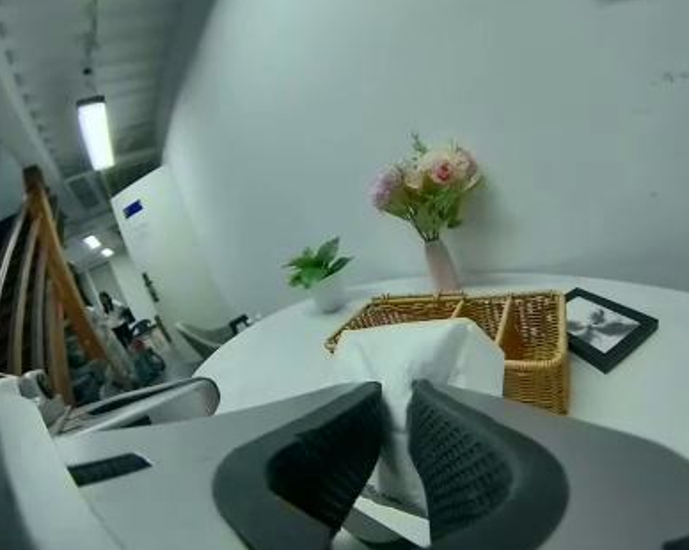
Do you think the wicker basket seen at <508, 327> or pixel <215, 89> is closer to the camera? Write "can't see it" for anything that's not in the picture.
the wicker basket seen at <508, 327>
What distance is the tissue from the camera at? Roughly is fine. Write "can't see it" for anything that's not in the picture.
roughly 113 millimetres
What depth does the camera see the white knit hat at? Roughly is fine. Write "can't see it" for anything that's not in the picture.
can't see it
I'm trying to tell which is farther from the camera, pixel <253, 23> or pixel <588, 364>.
pixel <253, 23>
